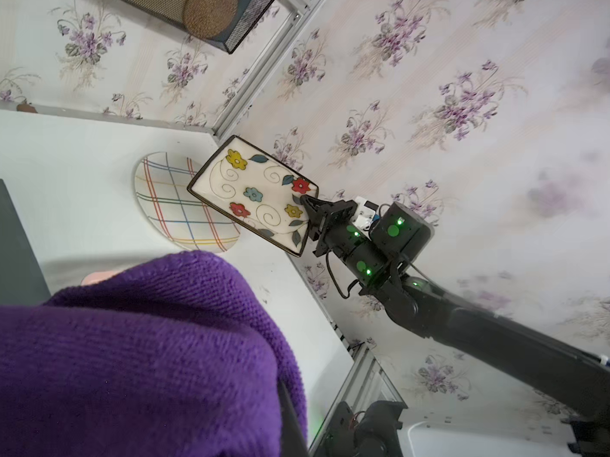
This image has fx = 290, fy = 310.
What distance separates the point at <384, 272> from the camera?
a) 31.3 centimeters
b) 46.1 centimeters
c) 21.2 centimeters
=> b
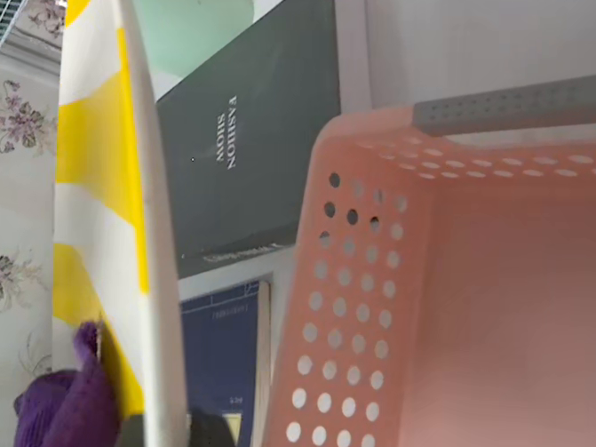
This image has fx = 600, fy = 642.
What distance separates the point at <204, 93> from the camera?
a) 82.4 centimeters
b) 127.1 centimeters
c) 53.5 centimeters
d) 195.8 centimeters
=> c
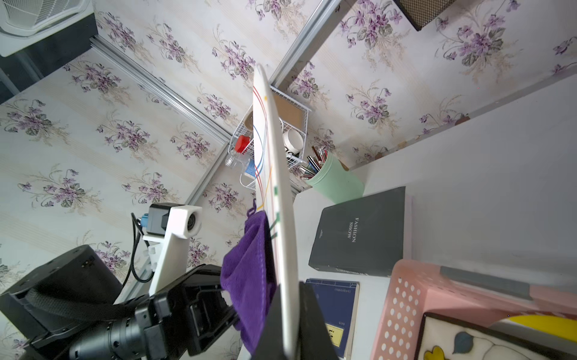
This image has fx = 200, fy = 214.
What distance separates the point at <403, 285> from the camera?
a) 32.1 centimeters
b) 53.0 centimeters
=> a
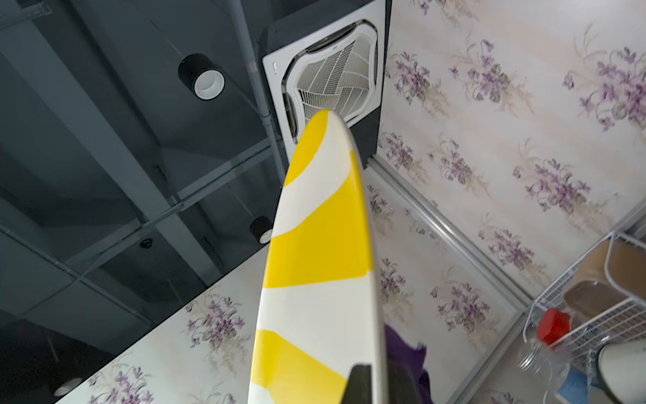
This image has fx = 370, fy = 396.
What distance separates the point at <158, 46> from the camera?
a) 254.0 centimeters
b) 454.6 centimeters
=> a
